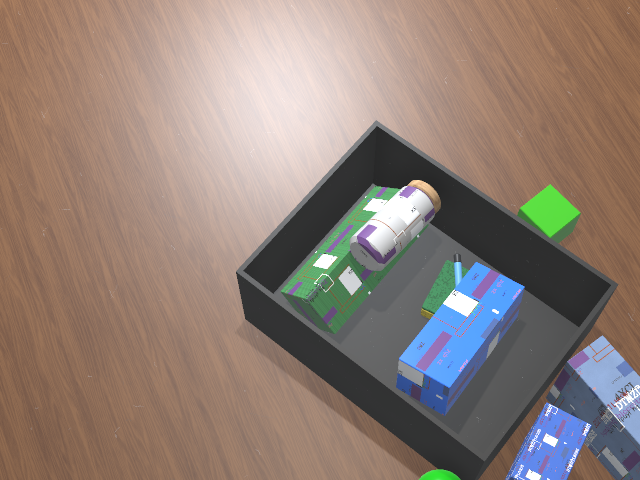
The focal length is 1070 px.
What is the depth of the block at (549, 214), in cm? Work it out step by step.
Real size ≈ 7.7 cm
Edges: (532, 198), (569, 233)
Apparent size = √((569 − 532)² + (233 − 198)²) = 51 px
Depth = focal length × real size / apparent size = 1070 × 7.7 / 51 = 161.5 cm
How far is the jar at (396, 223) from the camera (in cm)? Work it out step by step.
Real size ≈ 14.9 cm
Edges: (358, 262), (432, 188)
Apparent size = √((432 − 358)² + (262 − 188)²) = 105 px
Depth = focal length × real size / apparent size = 1070 × 14.9 / 105 = 151.8 cm
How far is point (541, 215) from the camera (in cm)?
155.7
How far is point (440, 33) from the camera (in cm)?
177.7
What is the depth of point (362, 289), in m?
1.512
